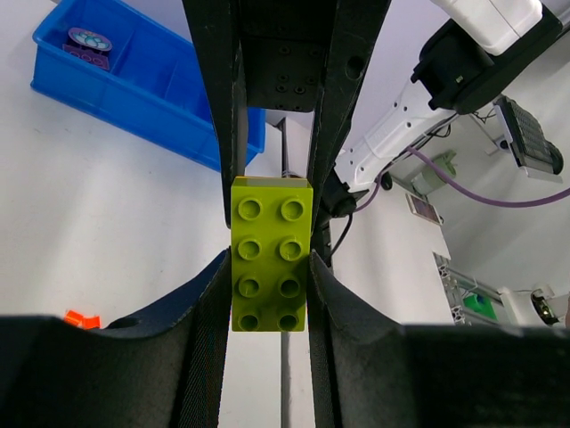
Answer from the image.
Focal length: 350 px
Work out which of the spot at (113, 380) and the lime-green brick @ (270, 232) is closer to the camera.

the spot at (113, 380)

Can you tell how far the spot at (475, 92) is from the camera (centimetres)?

40.1 centimetres

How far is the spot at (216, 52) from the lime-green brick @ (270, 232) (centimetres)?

7.6 centimetres

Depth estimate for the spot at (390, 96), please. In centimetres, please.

81.2 centimetres

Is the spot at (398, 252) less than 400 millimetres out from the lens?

no

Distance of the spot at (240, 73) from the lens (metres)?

0.155 metres

